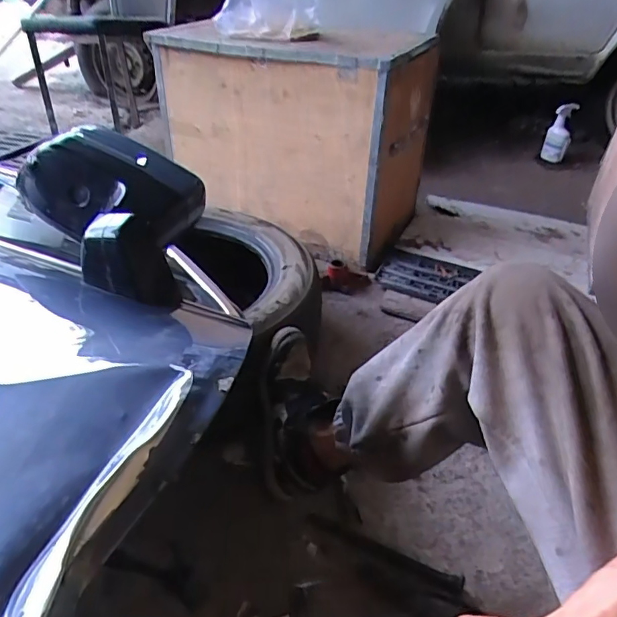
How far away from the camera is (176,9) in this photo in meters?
1.947

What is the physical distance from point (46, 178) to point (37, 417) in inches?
14.77

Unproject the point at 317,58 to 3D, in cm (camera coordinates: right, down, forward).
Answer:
(1.9, -51.9, 104.7)

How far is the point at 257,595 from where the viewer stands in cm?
70.0

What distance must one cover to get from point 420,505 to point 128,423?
0.557 m

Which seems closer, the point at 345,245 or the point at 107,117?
the point at 345,245

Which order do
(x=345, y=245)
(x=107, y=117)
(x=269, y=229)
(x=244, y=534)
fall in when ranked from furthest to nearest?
(x=107, y=117), (x=345, y=245), (x=269, y=229), (x=244, y=534)

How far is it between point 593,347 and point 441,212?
1213 mm

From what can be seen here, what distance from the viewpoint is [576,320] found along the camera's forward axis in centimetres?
47.0

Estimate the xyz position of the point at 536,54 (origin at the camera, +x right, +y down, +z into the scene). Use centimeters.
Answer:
(77.2, -86.1, 171.4)

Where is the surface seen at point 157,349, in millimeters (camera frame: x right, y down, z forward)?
(-157, 42, 528)

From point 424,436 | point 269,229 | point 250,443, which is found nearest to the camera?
point 424,436

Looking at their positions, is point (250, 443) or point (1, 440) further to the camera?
point (250, 443)

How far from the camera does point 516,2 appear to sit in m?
1.877

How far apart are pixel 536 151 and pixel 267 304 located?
1695 mm

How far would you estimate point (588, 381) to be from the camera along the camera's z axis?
0.450 m

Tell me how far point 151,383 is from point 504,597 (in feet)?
1.890

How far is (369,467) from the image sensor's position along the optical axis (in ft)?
2.180

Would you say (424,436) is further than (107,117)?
No

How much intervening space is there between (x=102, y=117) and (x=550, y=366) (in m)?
2.225

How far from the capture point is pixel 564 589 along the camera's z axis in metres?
0.447

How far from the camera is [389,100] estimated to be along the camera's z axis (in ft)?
3.593

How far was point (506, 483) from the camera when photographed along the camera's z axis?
51.4cm
